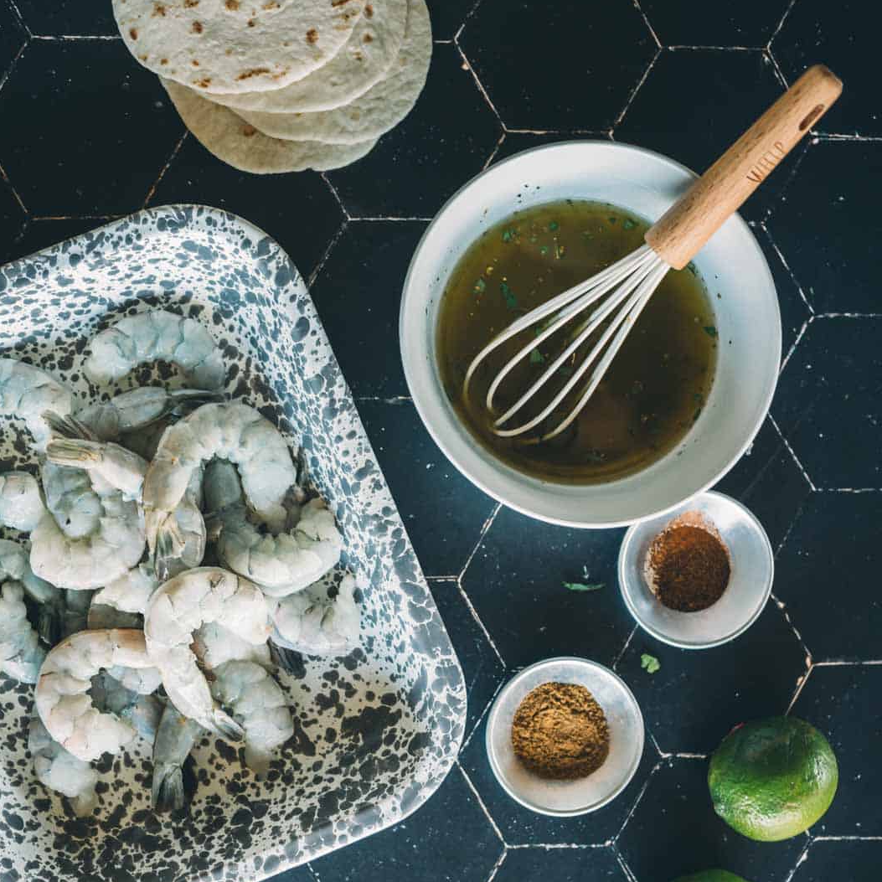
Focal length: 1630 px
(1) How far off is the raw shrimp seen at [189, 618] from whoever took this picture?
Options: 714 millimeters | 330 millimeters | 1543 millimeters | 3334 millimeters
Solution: 714 millimeters
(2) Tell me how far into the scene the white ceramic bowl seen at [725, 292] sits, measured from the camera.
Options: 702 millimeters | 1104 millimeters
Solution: 702 millimeters
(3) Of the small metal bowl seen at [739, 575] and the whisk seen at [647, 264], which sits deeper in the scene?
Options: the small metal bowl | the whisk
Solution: the small metal bowl
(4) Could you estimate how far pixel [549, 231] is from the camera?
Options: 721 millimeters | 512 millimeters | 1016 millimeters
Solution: 721 millimeters
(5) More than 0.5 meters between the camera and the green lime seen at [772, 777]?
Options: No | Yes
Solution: Yes
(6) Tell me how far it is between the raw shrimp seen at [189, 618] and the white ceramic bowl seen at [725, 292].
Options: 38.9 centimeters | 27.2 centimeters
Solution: 27.2 centimeters
